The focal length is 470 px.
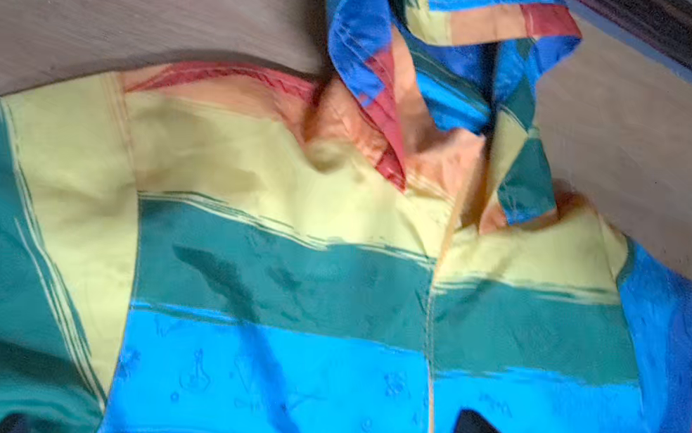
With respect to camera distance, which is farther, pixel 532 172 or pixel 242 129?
pixel 532 172

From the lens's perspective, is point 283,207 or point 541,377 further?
point 541,377

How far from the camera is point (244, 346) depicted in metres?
0.25

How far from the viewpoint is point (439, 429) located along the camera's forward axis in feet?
1.04

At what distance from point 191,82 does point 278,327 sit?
13.7cm

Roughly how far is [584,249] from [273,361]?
0.804ft

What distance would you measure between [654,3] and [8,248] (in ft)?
1.91

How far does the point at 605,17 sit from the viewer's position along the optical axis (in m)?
0.54

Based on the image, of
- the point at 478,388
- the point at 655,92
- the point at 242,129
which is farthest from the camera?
the point at 655,92

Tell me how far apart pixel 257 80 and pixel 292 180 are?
0.06 metres

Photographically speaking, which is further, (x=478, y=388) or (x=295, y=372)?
(x=478, y=388)

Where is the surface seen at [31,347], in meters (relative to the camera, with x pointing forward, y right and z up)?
(0.195, -0.143, -0.058)

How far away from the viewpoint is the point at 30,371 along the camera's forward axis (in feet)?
0.63

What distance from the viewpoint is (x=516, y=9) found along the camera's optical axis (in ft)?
1.23

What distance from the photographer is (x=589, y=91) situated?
1.587 ft

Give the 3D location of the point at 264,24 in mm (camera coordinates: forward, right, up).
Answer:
(304, -54, 120)

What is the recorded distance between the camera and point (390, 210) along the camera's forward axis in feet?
0.99

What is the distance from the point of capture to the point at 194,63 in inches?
10.21

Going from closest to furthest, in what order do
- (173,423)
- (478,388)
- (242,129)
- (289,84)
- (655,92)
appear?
(173,423), (242,129), (289,84), (478,388), (655,92)

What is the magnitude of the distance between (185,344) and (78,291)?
0.193ft

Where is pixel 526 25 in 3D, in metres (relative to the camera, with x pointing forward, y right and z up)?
(0.370, 0.123, 0.129)

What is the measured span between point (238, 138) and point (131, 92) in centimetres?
6.5

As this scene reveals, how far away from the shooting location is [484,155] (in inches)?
13.88
